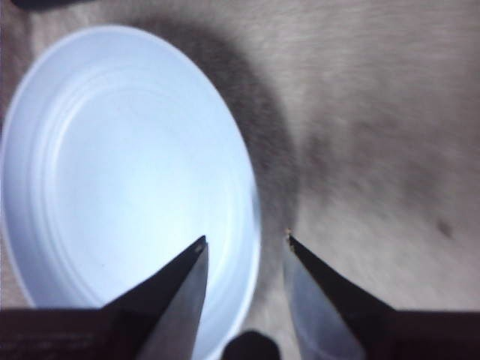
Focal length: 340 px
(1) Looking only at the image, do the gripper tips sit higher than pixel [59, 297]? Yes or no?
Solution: Yes.
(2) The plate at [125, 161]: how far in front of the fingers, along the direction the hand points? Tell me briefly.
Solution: 9.5 centimetres along the approach axis.
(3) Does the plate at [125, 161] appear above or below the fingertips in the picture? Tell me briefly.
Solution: The plate at [125, 161] appears above the fingertips in the picture.
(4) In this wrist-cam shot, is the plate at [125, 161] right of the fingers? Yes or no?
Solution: no
